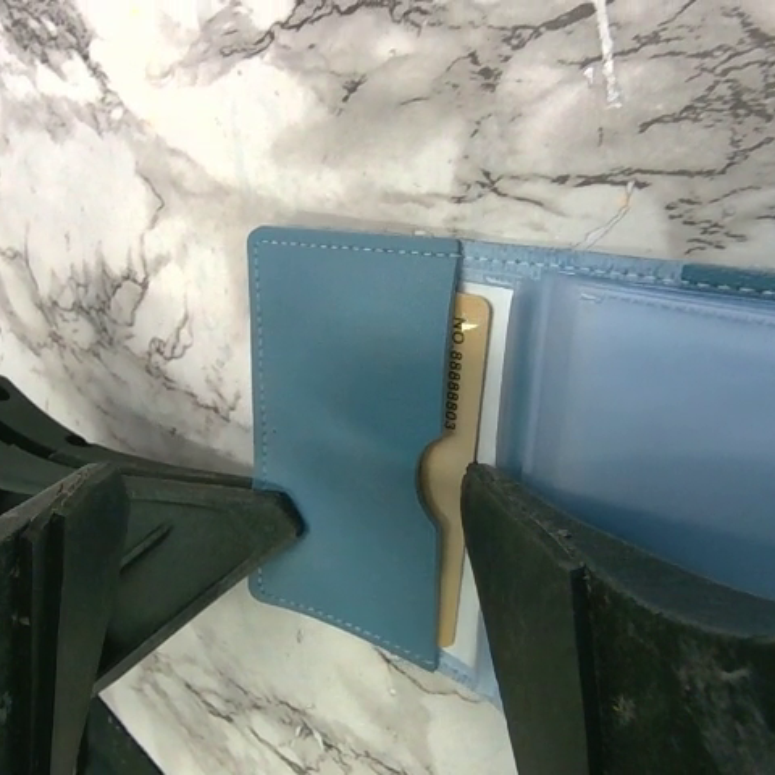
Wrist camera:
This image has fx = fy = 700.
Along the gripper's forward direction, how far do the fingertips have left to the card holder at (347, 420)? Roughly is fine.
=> roughly 2 centimetres
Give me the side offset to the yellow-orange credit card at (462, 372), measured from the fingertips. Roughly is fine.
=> right by 4 centimetres
